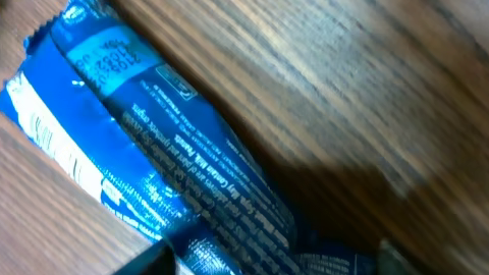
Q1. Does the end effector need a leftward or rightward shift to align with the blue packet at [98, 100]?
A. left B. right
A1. A

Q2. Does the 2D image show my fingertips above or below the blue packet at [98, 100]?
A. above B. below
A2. B

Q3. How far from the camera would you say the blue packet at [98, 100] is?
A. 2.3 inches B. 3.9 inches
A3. B

